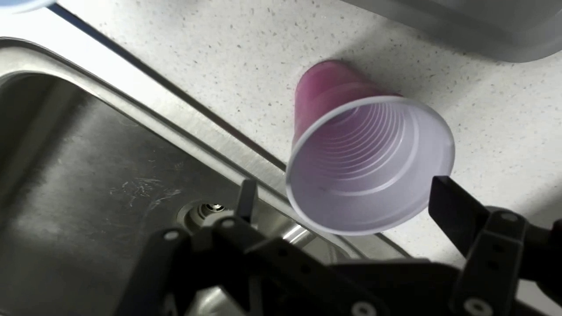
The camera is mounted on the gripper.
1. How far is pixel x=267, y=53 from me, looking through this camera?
253 millimeters
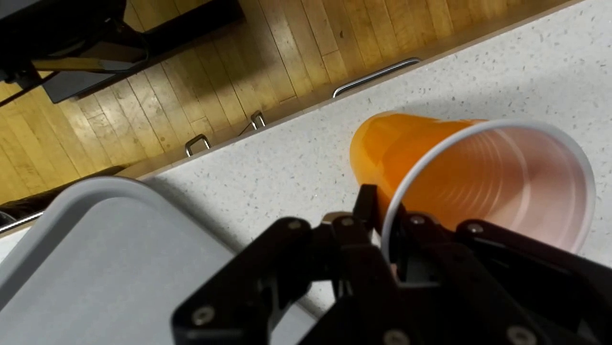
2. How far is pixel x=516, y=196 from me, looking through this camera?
190 millimeters
